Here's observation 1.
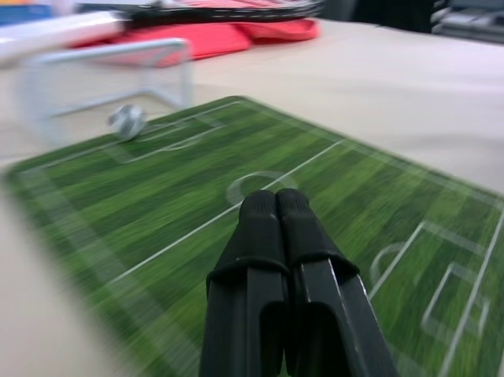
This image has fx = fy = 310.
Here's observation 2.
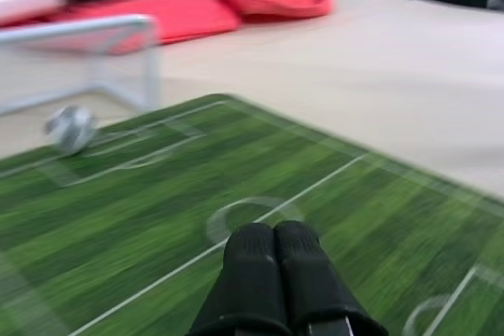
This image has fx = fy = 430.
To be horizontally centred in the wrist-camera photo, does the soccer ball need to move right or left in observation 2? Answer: Right
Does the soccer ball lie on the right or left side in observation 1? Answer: Left
